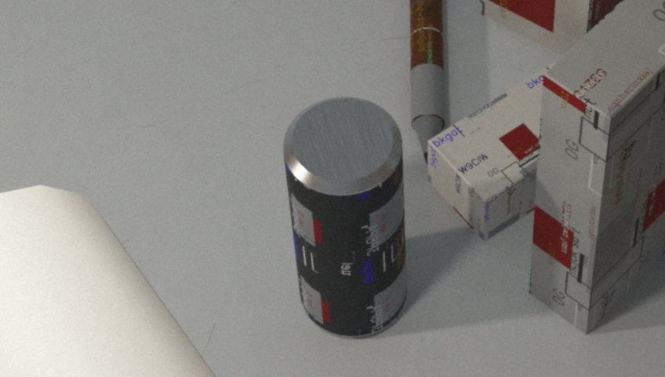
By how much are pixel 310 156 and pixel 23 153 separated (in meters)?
0.231

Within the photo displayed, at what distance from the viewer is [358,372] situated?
983 millimetres

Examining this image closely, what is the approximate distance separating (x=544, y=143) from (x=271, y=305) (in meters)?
0.186

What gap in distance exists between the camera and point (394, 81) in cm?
108.0

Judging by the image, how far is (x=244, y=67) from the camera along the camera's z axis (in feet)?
3.576

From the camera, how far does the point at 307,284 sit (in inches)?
38.11

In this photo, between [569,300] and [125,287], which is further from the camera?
[569,300]

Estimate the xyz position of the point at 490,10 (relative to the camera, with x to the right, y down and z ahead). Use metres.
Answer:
(0.085, -0.096, 1.093)

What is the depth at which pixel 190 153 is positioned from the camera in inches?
41.72

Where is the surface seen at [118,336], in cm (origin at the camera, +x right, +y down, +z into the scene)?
(-6.4, 4.4, 60.5)

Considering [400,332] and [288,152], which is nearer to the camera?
[288,152]

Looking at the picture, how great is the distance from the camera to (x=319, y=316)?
983 millimetres

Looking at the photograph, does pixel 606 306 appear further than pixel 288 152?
Yes

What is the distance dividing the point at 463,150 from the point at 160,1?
0.695 ft

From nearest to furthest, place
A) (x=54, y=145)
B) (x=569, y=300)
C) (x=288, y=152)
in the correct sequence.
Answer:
1. (x=288, y=152)
2. (x=569, y=300)
3. (x=54, y=145)

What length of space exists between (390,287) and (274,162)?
12.2 centimetres

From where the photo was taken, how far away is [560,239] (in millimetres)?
941

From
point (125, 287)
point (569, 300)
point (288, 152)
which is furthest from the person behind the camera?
point (569, 300)

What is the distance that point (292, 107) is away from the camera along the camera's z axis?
107.3 cm

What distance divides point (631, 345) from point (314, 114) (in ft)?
0.672

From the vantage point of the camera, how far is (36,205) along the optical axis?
2.080 feet

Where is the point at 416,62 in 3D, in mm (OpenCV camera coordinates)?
(44, -66, 1066)

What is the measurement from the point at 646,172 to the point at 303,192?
15.6cm
